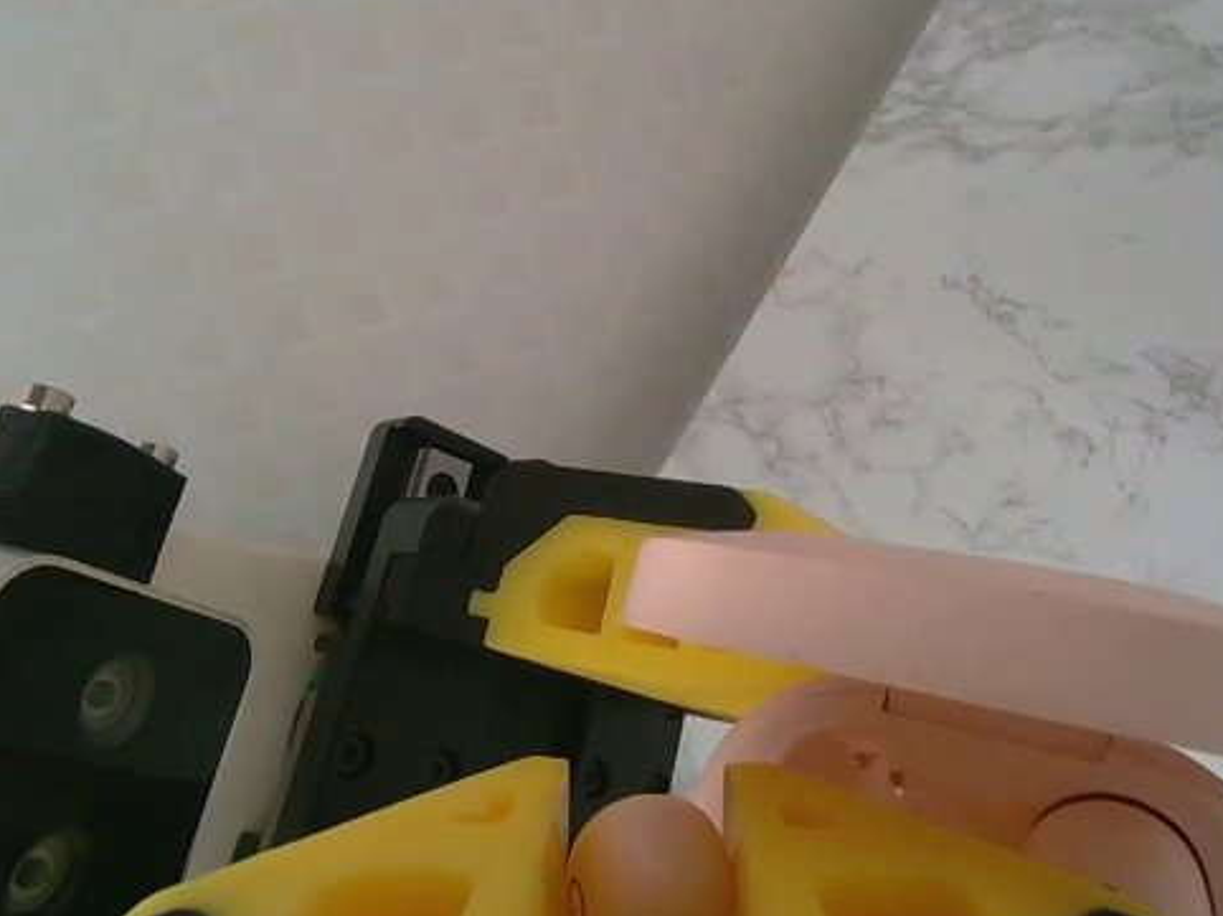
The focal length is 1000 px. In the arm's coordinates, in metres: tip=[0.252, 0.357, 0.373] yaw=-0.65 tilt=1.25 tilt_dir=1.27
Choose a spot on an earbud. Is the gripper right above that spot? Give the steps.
Earbud: at (645, 904)
Where the gripper would land: (646, 804)
Error right in the picture ≈ 0.004 m
Error up in the picture ≈ -0.010 m
Picture right, in the arm's axes = (cos(yaw), sin(yaw)) = (cos(-0.65), sin(-0.65)) = (0.796, -0.605)
Picture up, in the arm's axes = (-sin(yaw), cos(yaw)) = (0.605, 0.796)
Move = error right × picture right + error up × picture up = 0.004 × (0.796, -0.605) + (-0.010) × (0.605, 0.796) = (-0.003, -0.010) m
Goal = tip + move = (0.252, 0.357) + (-0.003, -0.010) = (0.249, 0.347) m
Length of the move = √((-0.003)² + (-0.010)²) = 0.010 m
Lined up (within 0.02 m)? 0.010 < 0.02, so yes
